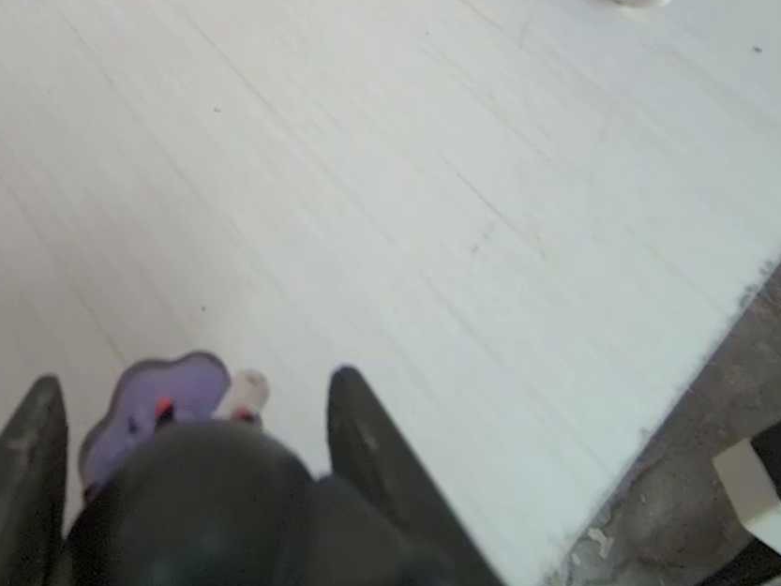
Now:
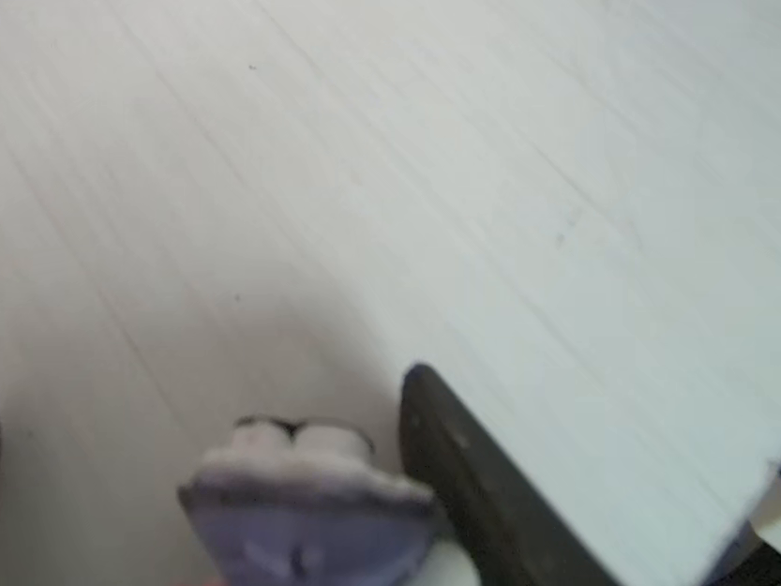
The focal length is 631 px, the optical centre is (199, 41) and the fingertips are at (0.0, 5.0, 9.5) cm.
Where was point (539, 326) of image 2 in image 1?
[455, 324]
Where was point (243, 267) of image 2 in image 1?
[208, 283]
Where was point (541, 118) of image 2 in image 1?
[461, 146]
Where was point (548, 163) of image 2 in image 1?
[466, 185]
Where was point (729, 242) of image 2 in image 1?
[617, 247]
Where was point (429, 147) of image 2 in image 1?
[366, 174]
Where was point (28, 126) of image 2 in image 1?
[26, 167]
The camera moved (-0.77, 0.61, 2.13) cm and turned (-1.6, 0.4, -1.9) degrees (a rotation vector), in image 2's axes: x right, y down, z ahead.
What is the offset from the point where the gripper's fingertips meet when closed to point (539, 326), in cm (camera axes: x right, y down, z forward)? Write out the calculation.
Same point in image 1: (455, 324)
Lens distortion: small
Corrected for the turn = (455, 324) rotated by (1.6, -0.4, 1.9) degrees = (438, 310)
Shift in x = 438 - 539 = -101 px
Pixels from centre = 438 - 199 = 239 px
Depth = (focal length * move right - pixels from centre * move ahead) / shift = (631 * (-0.77) - 239 * 2.13) / (-101) = (-485.87 - 509.07) / (-101) = -994.94 / (-101) = 9.9 cm
Right of the camera: about 5.3 cm
Down from the camera: about 4.2 cm
From the fingertips = (right, down, depth) - fingertips = (5.3, 4.2, 9.9) - (0.0, 5.0, 9.5) = (5.3, -0.8, 0.4) cm
Would closing now pinch that exact spot? no
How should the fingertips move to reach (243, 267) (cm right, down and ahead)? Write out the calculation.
Same point in image 1: (208, 283)
Lens distortion: small
Corrected for the turn = (208, 283) rotated by (1.6, -0.4, 1.9) degrees = (196, 263)
Shift in x = 196 - 243 = -47 px
Pixels from centre = 196 - 199 = -3 px
Depth = (focal length * move right - pixels from centre * move ahead) / shift = (631 * (-0.77) - (-3) * 2.13) / (-47) = (-485.87 - (-6.39)) / (-47) = -479.48 / (-47) = 10.2 cm
Right of the camera: about 0.7 cm
Down from the camera: about 3.4 cm
From the fingertips = (right, down, depth) - fingertips = (0.7, 3.4, 10.2) - (0.0, 5.0, 9.5) = (0.7, -1.6, 0.7) cm
Would closing now pinch that exact spot? maybe
